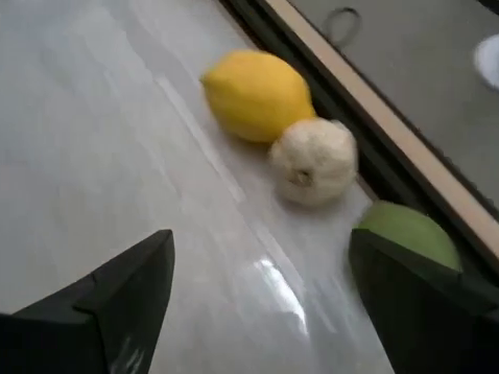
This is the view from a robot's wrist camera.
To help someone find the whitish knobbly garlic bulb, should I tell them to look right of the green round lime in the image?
no
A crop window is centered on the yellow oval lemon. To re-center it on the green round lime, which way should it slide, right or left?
right
